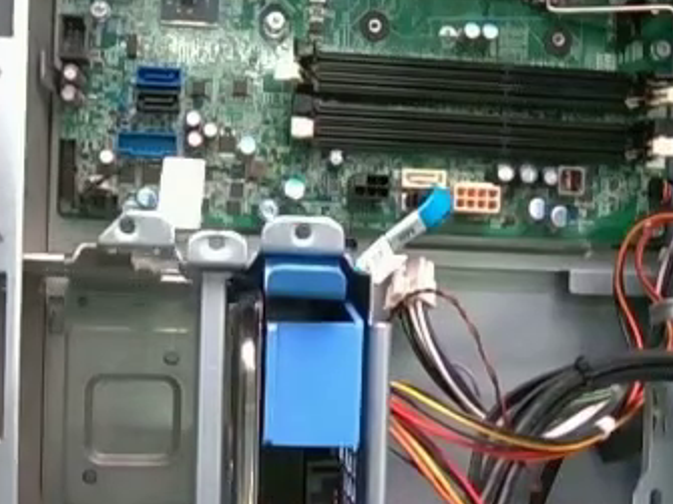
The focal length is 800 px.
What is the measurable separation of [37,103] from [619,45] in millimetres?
231

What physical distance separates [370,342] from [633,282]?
0.196 m

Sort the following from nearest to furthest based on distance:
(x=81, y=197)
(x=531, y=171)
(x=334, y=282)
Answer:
(x=334, y=282), (x=81, y=197), (x=531, y=171)

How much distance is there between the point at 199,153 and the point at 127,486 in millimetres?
135

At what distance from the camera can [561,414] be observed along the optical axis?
288mm

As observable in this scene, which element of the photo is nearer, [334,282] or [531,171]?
[334,282]

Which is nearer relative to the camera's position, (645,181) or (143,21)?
(143,21)

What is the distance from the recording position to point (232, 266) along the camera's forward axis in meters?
0.166

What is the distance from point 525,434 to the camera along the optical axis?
0.262 metres

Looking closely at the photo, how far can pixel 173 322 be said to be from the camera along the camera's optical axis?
31.5 cm

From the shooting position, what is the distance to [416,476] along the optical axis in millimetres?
327

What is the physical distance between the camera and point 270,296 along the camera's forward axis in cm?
16.7

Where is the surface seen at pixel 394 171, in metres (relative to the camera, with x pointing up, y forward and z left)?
(0.031, 0.318, -0.022)

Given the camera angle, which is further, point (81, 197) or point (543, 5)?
point (543, 5)

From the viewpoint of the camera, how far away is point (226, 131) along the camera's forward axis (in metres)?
0.308

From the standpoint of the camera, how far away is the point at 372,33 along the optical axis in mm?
321

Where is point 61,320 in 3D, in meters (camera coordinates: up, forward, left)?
(-0.027, 0.309, 0.110)

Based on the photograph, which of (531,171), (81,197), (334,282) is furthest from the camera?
(531,171)

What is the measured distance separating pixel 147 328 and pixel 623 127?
20.8 cm

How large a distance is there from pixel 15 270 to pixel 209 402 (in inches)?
1.92

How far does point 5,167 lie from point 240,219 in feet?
0.528

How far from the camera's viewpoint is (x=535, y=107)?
0.327 metres

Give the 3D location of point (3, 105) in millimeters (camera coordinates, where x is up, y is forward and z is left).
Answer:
(28, 151, 64)
